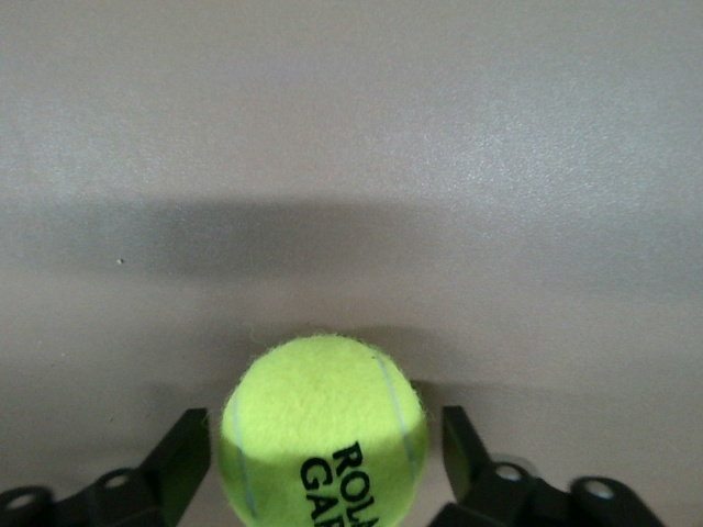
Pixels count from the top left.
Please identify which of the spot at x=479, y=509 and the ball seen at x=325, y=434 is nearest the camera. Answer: The spot at x=479, y=509
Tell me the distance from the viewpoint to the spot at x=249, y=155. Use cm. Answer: 15.8 centimetres
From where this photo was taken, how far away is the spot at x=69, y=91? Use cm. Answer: 16.0 centimetres
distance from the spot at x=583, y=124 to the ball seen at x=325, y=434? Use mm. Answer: 134 millimetres
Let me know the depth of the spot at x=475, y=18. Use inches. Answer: 5.7 inches
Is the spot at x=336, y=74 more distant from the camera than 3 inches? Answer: Yes
